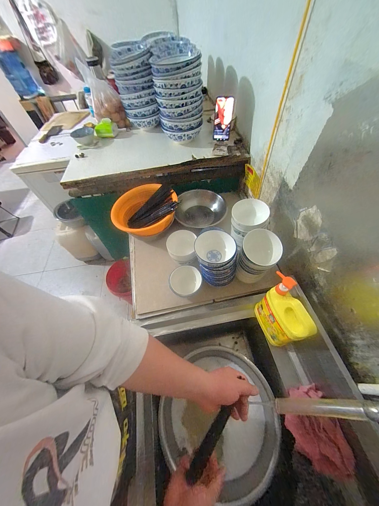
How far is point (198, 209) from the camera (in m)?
0.854
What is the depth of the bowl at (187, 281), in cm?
68.2
